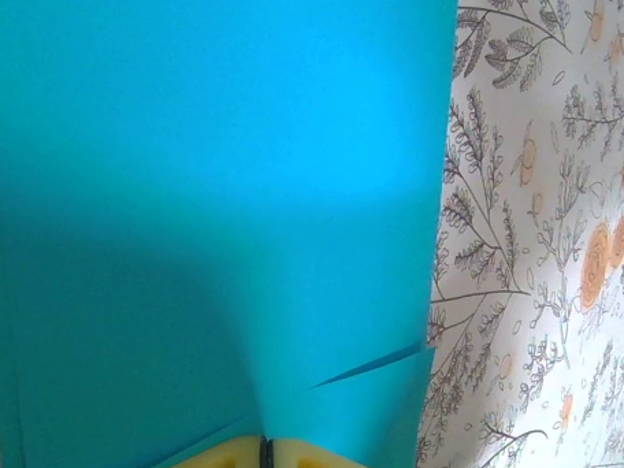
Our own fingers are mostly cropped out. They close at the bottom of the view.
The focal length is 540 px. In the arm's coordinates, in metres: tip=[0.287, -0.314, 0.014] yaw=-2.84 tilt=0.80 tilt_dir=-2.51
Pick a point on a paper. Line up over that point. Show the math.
Paper: at (210, 174)
Where the gripper would land: (253, 459)
Gap right in the picture ≈ -0.008 m
Gap up in the picture ≈ 0.051 m
Picture right, in the arm's axes = (cos(yaw), sin(yaw)) = (cos(-2.84), sin(-2.84)) = (-0.955, -0.297)
Picture up, in the arm's axes = (-sin(yaw), cos(yaw)) = (0.297, -0.955)
Move = gap right · picture right + gap up · picture up = -0.008 · (-0.955, -0.297) + 0.051 · (0.297, -0.955) = (0.023, -0.046) m
Target = tip + move = (0.287, -0.314) + (0.023, -0.046) = (0.310, -0.360) m
Distance to move = √(0.023² + (-0.046)²) = 0.051 m
Lined up to begin with (within 0.02 m)? 0.051 ≥ 0.02, so no
